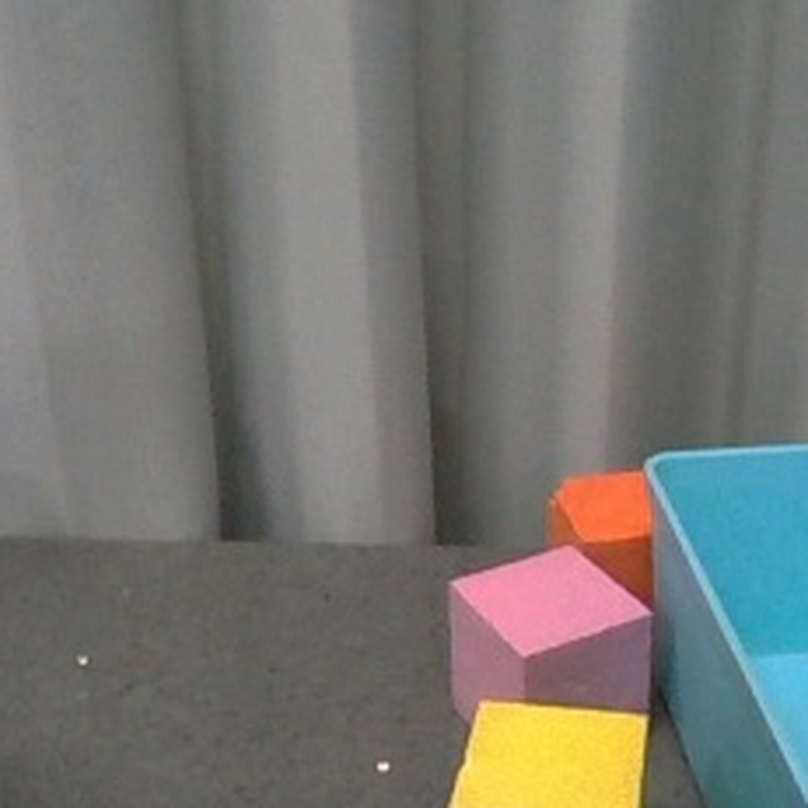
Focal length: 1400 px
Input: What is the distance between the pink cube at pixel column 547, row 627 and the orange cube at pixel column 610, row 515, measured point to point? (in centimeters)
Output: 10.1 cm
